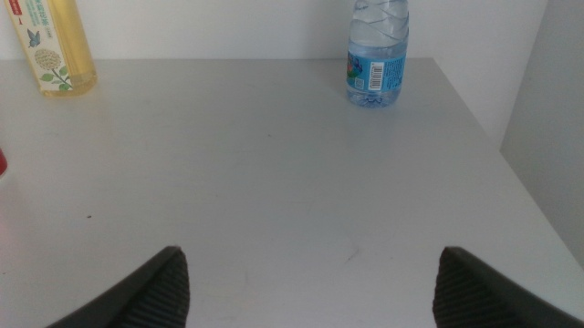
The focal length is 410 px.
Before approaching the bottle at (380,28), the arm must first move 8.3 cm to the right and 5.4 cm up.
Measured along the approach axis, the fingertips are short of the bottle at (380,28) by 35.2 cm.
